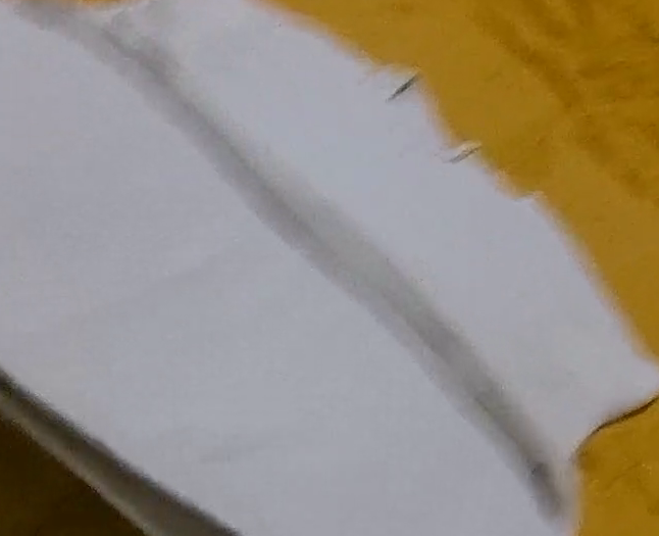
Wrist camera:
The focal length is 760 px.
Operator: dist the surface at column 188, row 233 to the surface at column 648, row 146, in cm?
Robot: 99.6
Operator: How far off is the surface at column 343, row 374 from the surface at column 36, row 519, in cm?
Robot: 17.6
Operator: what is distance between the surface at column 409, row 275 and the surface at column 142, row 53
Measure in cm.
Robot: 23.6
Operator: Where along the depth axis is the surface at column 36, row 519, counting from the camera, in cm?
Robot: 22.1
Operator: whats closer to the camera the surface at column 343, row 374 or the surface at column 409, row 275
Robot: surface at column 343, row 374
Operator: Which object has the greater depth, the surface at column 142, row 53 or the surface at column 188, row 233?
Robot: surface at column 142, row 53
